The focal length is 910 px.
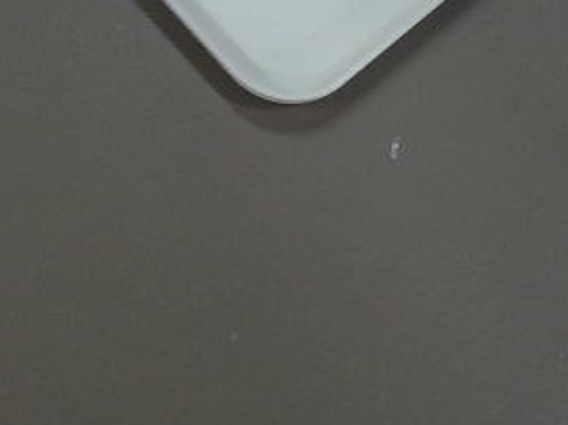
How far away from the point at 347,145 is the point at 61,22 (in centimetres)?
13.6

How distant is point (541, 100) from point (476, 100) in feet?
0.105

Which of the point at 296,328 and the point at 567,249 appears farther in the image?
the point at 567,249

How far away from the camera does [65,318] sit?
36.6cm

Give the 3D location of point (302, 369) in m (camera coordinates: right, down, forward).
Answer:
(0.008, 0.064, 0.377)

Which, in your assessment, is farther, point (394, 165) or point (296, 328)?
point (394, 165)

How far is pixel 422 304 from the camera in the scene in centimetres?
39.2

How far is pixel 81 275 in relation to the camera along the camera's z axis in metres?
0.371

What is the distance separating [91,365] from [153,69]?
5.08 inches

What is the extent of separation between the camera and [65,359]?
363 millimetres

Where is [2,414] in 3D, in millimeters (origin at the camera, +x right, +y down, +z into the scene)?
(-108, 77, 354)

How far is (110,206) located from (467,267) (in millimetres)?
156

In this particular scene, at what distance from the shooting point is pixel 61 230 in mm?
374

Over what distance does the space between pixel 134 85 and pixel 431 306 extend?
16.0 cm

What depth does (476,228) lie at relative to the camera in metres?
0.405

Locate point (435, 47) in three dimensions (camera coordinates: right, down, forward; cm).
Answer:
(7.1, -7.7, 42.3)

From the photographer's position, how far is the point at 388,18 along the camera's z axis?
420 mm

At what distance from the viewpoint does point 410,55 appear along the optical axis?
42.0cm

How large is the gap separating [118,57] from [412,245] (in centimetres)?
15.2

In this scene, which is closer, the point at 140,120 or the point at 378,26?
the point at 140,120

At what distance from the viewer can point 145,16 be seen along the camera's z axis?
40.2cm
